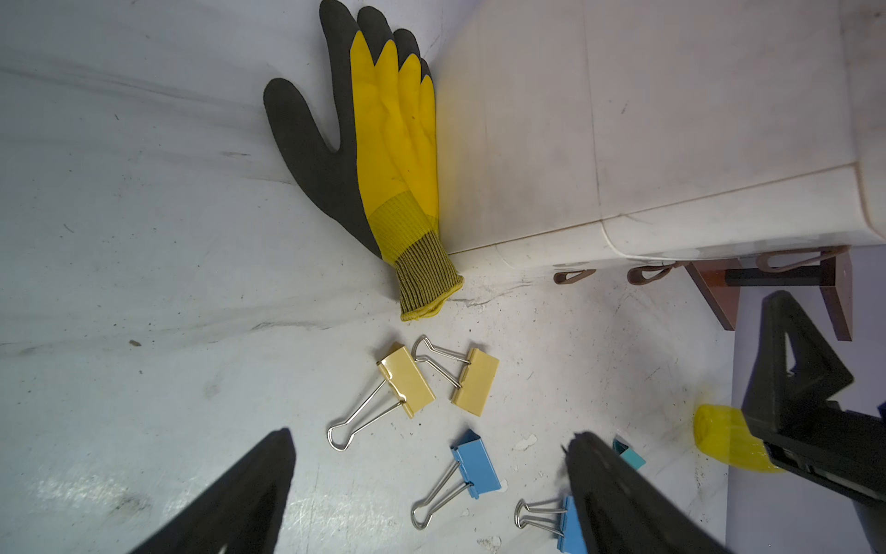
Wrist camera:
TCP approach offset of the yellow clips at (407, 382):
4.7 inches
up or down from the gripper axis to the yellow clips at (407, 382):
down
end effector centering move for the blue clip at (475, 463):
right: 1.4 inches / down: 7.1 inches
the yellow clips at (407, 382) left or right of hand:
left
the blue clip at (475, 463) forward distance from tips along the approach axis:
4.5 inches
